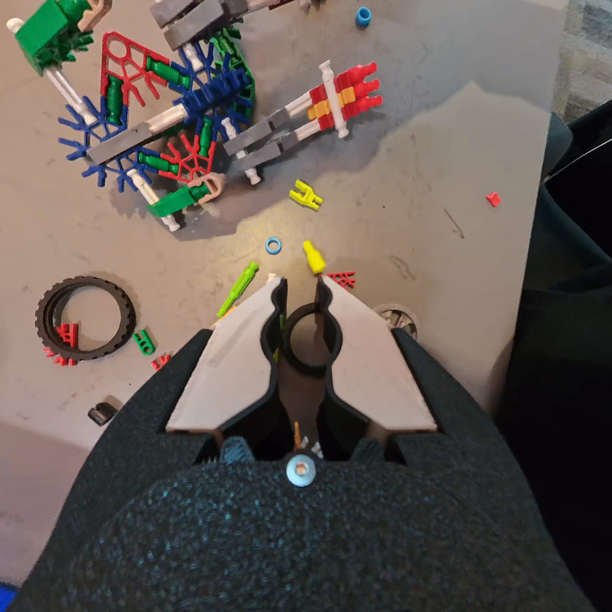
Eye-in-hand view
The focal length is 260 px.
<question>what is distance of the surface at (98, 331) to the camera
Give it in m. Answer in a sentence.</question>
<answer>The camera is separated from the surface at (98, 331) by 0.144 metres.</answer>
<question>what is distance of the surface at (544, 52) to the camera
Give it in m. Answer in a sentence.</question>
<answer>The camera is separated from the surface at (544, 52) by 0.182 metres.</answer>
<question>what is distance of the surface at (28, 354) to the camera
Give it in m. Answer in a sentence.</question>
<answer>The camera is separated from the surface at (28, 354) by 0.139 metres.</answer>
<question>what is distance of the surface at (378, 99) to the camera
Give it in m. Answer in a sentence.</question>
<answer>The camera is separated from the surface at (378, 99) by 0.125 metres.</answer>
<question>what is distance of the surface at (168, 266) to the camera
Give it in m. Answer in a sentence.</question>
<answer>The camera is separated from the surface at (168, 266) by 0.149 metres.</answer>
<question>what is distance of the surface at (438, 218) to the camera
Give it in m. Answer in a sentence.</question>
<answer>The camera is separated from the surface at (438, 218) by 0.169 metres.</answer>
